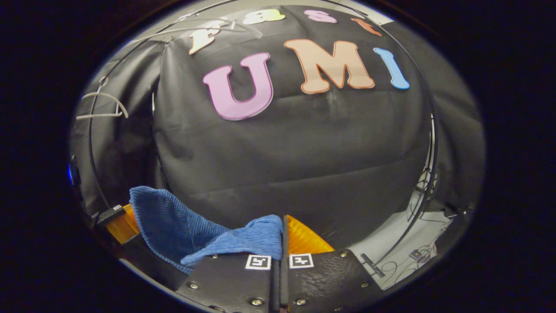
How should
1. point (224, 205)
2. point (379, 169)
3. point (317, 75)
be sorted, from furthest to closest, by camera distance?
1. point (224, 205)
2. point (379, 169)
3. point (317, 75)

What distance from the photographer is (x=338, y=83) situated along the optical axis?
41.7 cm

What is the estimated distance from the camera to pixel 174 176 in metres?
0.49

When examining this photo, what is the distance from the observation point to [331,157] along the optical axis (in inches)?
19.10

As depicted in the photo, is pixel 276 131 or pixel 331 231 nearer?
pixel 276 131

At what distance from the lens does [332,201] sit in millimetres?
528

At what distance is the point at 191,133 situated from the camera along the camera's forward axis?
1.604 feet

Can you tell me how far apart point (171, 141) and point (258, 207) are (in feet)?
1.65

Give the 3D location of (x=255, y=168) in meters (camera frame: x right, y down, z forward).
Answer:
(-0.091, 0.038, 0.516)

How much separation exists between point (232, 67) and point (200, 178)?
560 mm

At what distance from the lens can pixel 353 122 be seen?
0.45 metres

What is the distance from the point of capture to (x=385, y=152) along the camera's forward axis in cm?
46.2

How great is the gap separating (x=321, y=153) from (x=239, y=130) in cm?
31.8

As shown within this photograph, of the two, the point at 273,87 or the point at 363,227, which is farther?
the point at 363,227

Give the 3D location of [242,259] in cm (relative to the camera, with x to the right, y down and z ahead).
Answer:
(-2.3, 7.1, 6.3)

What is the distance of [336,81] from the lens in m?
0.41

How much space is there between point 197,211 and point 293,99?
70.0 cm
